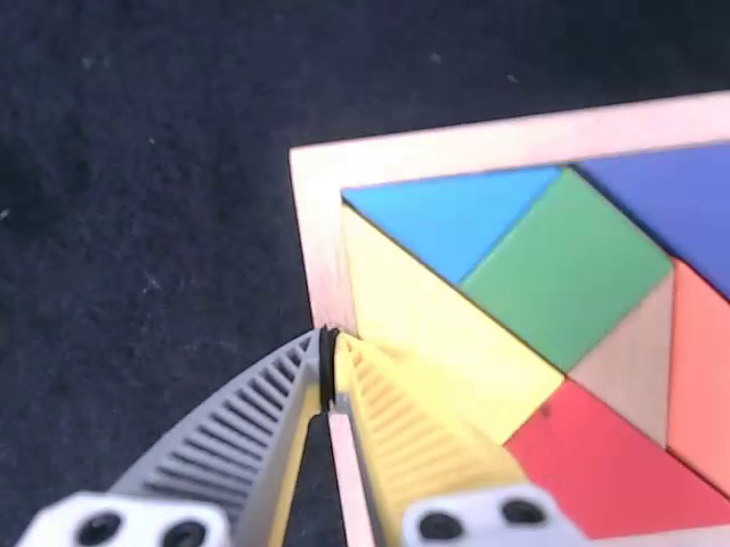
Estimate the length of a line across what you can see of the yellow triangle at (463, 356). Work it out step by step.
Real size ~ 5.5 cm
Opposite edges: (349, 268), (533, 411)
Size in the image = sqrt((533 - 349)**2 + (411 - 268)**2) = 233 px
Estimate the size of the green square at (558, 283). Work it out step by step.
Real size ~ 3.5 cm
Opposite edges: (515, 332), (622, 214)
Size in the image = sqrt((622 - 515)**2 + (332 - 214)**2) = 159 px
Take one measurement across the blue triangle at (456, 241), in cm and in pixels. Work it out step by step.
Real size ~ 2.4 cm
Opposite edges: (450, 176), (460, 281)
Size in the image = sqrt((460 - 450)**2 + (281 - 176)**2) = 105 px
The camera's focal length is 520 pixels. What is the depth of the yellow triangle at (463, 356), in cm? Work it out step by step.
Distance = focal length * real size / size in the image = 520 * 5.5 / 233 = 12.3 cm
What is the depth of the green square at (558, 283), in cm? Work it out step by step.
Distance = focal length * real size / size in the image = 520 * 3.5 / 159 = 11.4 cm
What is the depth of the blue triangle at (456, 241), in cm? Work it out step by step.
Distance = focal length * real size / size in the image = 520 * 2.4 / 105 = 11.9 cm
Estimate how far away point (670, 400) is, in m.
0.125
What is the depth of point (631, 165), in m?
0.112
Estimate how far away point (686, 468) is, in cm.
12.8
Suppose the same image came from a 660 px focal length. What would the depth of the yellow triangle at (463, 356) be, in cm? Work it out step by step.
Distance = focal length * real size / size in the image = 660 * 5.5 / 233 = 15.6 cm
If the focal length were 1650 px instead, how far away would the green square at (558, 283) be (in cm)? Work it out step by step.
Distance = focal length * real size / size in the image = 1650 * 3.5 / 159 = 36.3 cm
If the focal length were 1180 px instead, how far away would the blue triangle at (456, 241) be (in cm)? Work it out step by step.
Distance = focal length * real size / size in the image = 1180 * 2.4 / 105 = 27.0 cm
